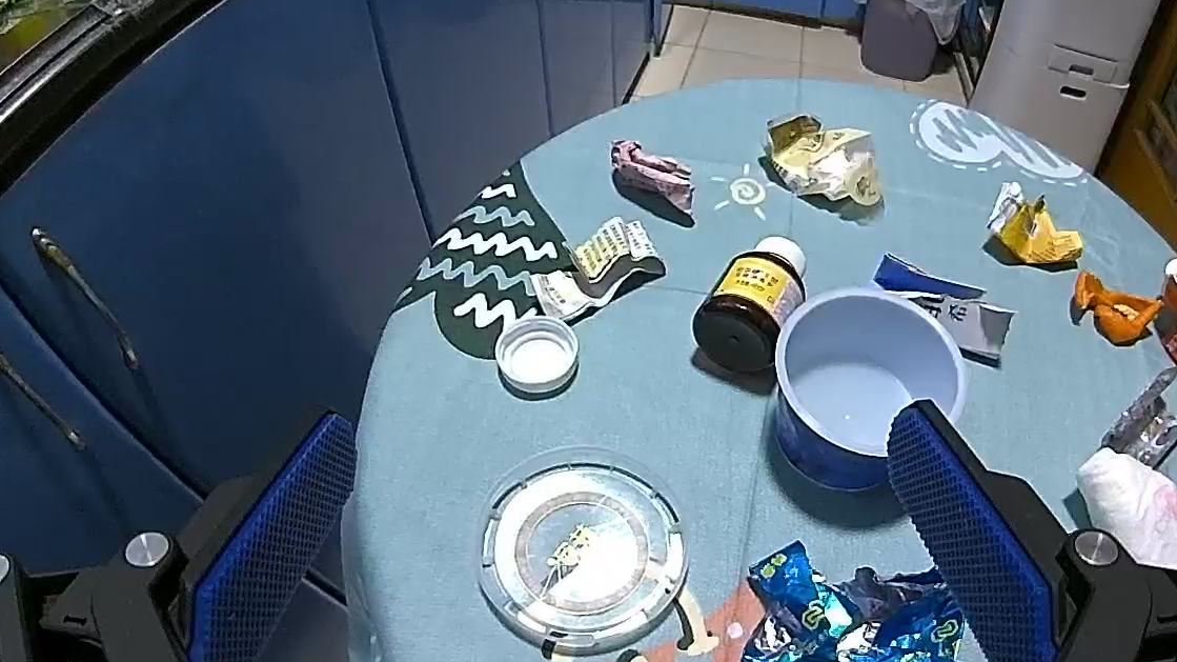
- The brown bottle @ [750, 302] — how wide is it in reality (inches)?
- Approximately 1.4 inches.
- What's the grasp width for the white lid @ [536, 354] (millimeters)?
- Approximately 41 millimeters.
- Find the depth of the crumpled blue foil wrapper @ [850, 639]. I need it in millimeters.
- Approximately 196 millimeters.
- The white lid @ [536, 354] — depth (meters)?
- Approximately 0.317 meters.
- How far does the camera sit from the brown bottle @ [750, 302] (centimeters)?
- Approximately 28.7 centimeters.
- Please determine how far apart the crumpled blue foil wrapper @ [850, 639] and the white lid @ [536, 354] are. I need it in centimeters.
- Approximately 19.8 centimeters.
